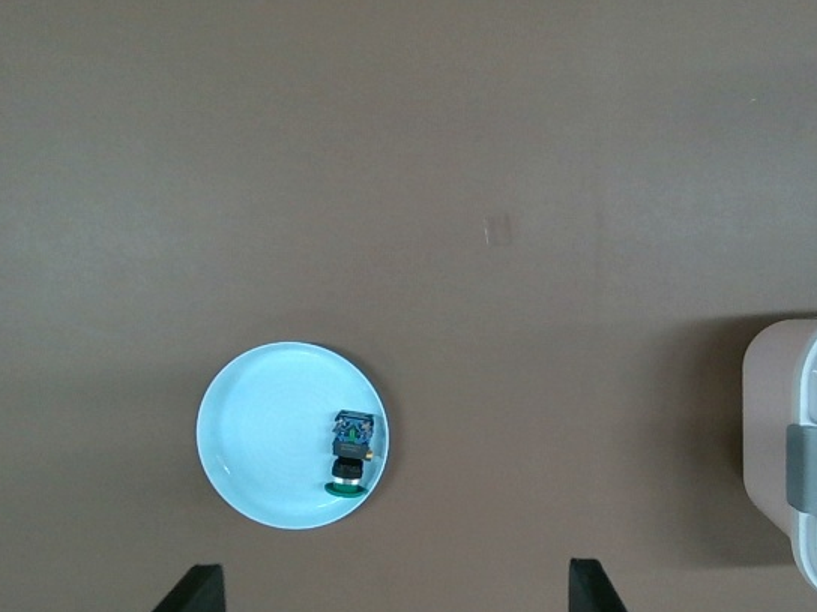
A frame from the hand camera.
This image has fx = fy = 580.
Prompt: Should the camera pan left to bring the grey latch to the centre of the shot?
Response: no

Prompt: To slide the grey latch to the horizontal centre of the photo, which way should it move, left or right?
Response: left

